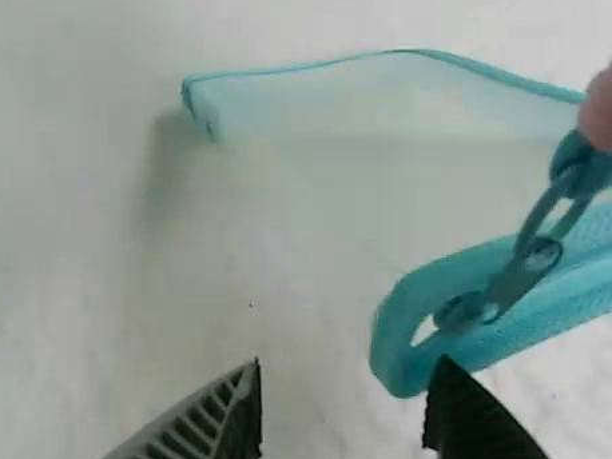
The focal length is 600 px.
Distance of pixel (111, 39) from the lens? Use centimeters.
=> 30.0
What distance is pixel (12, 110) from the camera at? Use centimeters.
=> 28.8
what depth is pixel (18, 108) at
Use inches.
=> 11.4
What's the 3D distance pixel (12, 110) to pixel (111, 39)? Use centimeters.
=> 5.9
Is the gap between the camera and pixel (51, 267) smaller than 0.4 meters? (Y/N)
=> Y
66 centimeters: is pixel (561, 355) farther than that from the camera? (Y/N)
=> N
